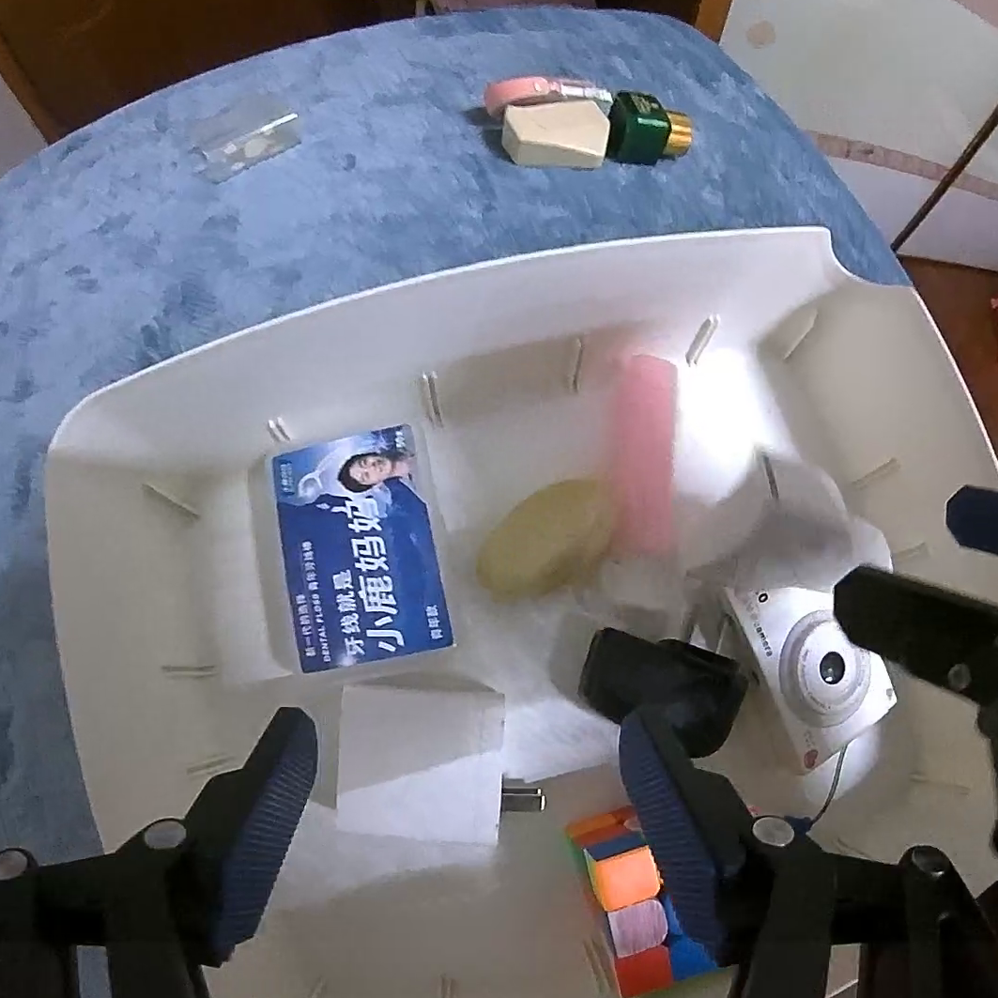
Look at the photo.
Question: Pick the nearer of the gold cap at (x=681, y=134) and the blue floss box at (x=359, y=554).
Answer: The blue floss box is closest.

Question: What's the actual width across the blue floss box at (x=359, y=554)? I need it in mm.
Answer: 50 millimeters wide.

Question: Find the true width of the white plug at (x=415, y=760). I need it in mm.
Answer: 53 millimeters, roughly.

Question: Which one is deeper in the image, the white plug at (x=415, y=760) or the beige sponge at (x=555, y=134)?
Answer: The beige sponge is deeper.

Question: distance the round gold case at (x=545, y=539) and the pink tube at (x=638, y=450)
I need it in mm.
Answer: Somewhere around 50 millimeters.

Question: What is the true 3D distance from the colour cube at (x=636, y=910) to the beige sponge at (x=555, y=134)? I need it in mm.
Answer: About 335 millimeters apart.

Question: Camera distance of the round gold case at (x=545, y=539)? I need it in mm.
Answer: Close to 195 millimeters.

